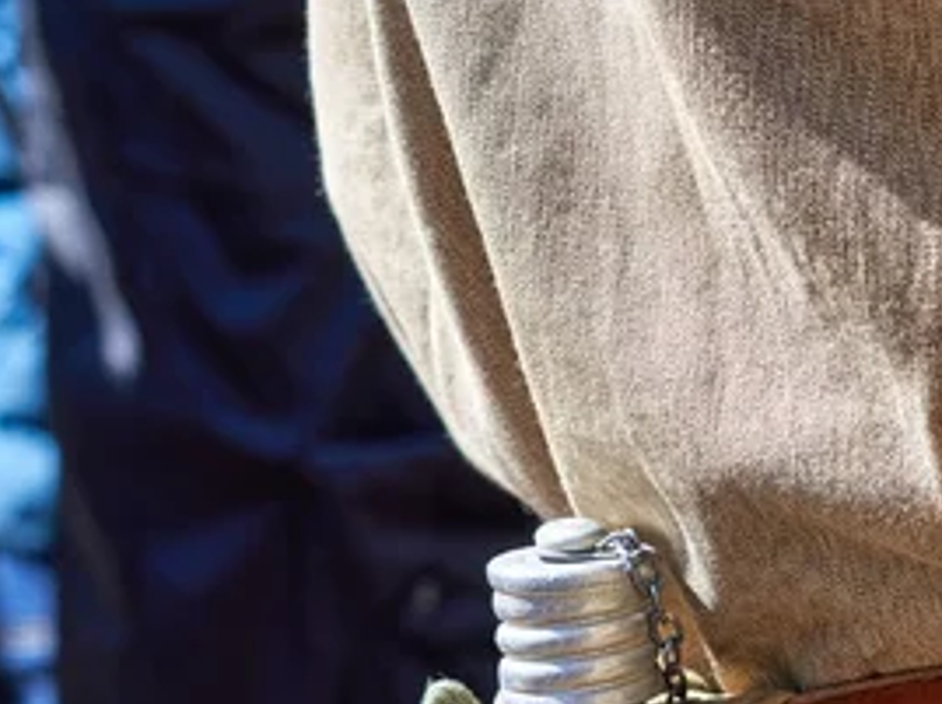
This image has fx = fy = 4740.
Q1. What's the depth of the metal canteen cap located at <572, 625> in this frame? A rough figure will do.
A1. 902 mm

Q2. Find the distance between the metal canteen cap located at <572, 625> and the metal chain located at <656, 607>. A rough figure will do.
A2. 18 mm

